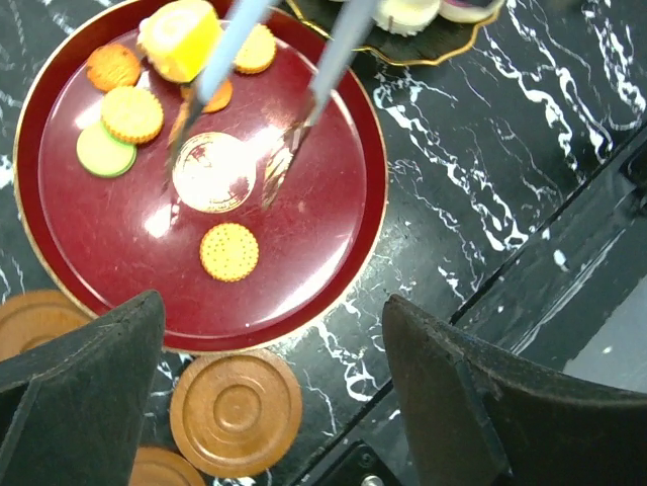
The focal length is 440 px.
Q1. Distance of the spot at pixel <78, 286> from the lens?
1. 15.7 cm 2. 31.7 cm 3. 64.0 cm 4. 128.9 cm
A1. 2

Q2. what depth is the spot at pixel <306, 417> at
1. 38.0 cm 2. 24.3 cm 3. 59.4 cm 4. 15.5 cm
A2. 1

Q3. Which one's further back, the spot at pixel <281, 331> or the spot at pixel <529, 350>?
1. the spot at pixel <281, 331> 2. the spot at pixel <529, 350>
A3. 2

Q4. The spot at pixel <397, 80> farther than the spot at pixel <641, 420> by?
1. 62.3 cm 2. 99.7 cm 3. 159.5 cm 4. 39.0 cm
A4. 4

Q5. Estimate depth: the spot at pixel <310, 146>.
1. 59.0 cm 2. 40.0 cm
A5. 2

